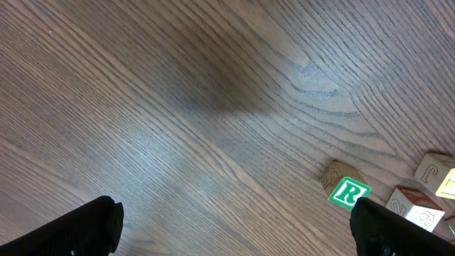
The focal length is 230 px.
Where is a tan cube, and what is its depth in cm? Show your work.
Position in the image: (435, 173)
Edges: (434, 153), (434, 193)
Size in pixels = 193 - 153 = 40 px
Physical size ≈ 3.8 cm
Depth = focal length × physical size / size in pixels = 230 × 3.8 / 40 = 21.9 cm
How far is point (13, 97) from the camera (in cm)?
24.1
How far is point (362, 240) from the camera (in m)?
0.085
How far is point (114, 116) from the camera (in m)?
0.239
